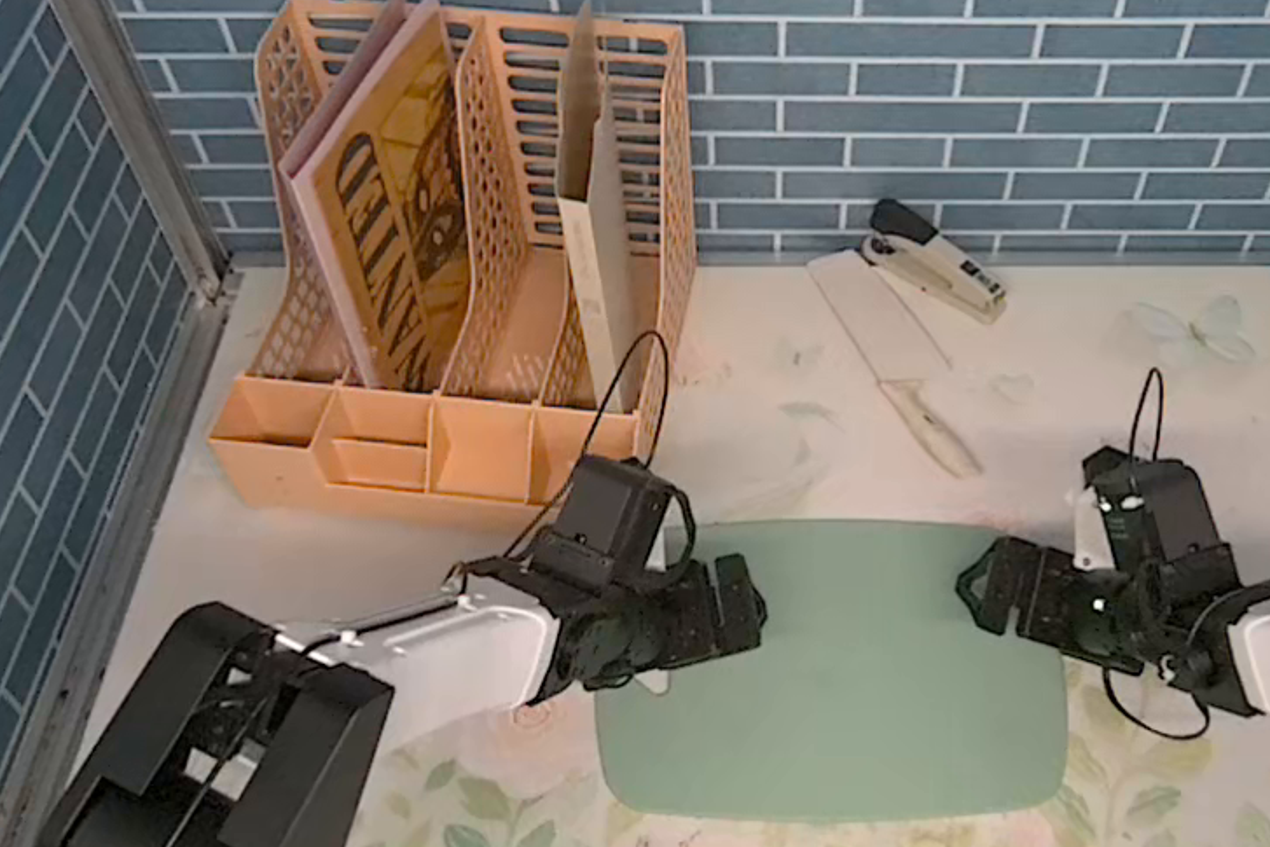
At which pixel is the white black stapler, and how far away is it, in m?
(898, 241), 1.211 m
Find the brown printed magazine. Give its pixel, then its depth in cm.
(378, 177), 95.3 cm
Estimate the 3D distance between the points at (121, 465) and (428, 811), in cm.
46.4
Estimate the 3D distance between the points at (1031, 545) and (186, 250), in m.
0.846
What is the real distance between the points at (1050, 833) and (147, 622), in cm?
69.4
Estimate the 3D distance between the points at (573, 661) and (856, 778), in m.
0.298
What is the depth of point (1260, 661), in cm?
68.2
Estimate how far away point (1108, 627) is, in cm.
83.4
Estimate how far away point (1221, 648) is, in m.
0.703
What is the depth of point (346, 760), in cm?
48.5
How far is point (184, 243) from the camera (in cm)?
122.5
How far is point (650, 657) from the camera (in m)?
0.845
